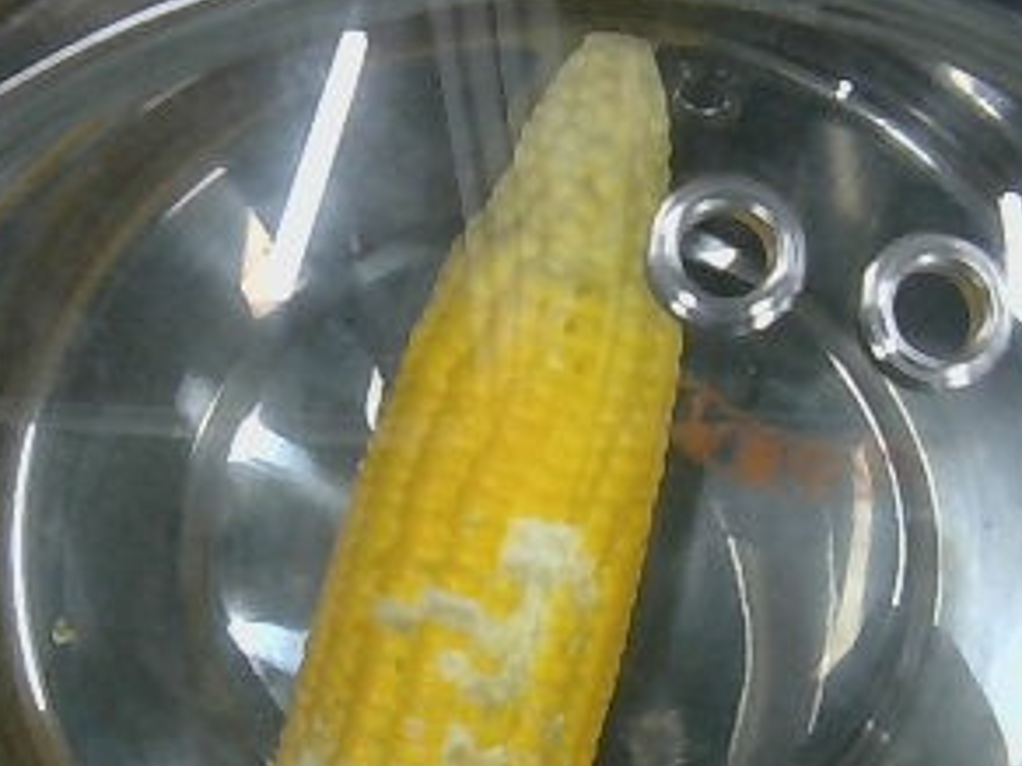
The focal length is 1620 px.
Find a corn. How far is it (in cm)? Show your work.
Pixel: (470, 620)
Edges: (343, 527), (630, 607)
Size in the image = √((630 − 343)² + (607 − 527)²) = 298 px
Real size ≈ 4.5 cm
Distance = focal length × real size / size in the image = 1620 × 4.5 / 298 = 24.5 cm
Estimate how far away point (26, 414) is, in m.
0.23
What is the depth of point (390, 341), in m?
0.24
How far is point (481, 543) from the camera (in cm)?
23.3
